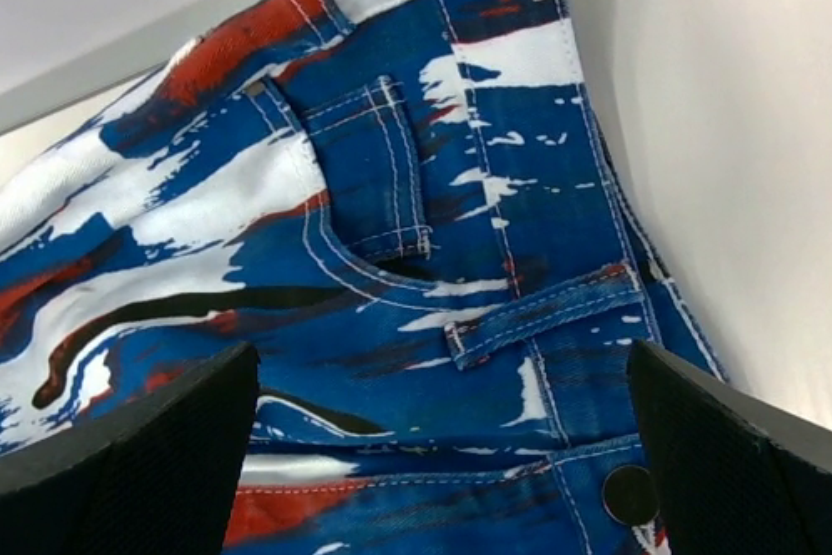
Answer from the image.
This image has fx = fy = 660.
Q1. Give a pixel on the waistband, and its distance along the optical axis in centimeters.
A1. (577, 524), 19 cm

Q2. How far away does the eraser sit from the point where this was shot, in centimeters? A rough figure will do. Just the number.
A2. Can't see any eraser

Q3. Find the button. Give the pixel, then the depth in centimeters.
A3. (632, 495), 18 cm

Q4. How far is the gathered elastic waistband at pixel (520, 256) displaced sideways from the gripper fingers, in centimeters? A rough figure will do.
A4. Not in frame

